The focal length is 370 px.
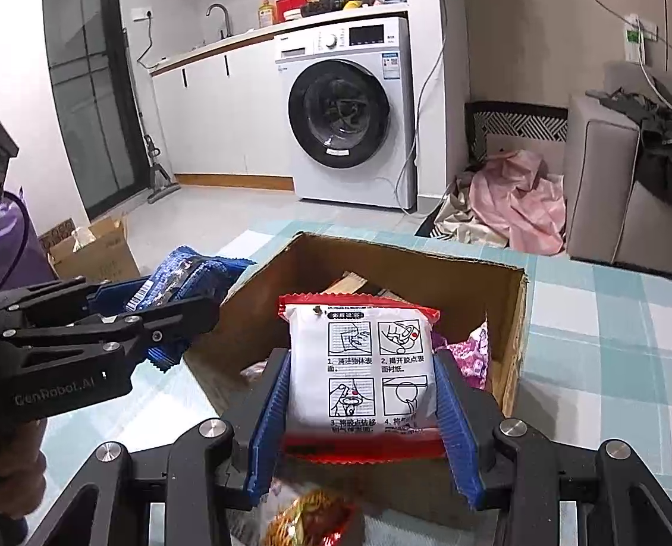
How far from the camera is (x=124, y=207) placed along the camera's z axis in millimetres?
2130

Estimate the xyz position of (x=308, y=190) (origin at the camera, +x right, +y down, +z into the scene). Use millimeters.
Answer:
(-134, -401, 1756)

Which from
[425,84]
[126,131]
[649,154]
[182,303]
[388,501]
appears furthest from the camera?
[126,131]

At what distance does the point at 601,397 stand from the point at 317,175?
1.58 metres

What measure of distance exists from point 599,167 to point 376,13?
3.289 ft

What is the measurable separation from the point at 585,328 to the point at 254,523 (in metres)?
0.34

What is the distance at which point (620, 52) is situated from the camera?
1.07 m

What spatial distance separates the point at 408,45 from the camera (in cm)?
119.2

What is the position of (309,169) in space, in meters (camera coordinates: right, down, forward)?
(-0.128, -0.486, 1.679)

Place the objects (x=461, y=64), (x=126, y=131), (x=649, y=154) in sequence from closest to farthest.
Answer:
(x=649, y=154) → (x=461, y=64) → (x=126, y=131)

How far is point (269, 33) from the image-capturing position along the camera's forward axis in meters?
1.46

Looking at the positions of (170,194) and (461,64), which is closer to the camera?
(461,64)

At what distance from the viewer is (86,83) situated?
163.6 cm

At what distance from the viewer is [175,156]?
2.29m

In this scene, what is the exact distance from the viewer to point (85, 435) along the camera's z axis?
0.27 meters

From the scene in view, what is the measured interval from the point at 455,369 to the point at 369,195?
1551mm

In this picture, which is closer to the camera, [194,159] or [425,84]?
[425,84]

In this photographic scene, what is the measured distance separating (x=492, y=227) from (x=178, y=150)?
80.55 inches

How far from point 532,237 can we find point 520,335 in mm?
1191

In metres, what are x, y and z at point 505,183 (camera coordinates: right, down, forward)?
(0.774, -0.413, 1.516)

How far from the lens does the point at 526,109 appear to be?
149.7cm

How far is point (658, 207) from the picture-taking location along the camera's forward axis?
796mm

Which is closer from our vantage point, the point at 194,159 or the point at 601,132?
the point at 601,132
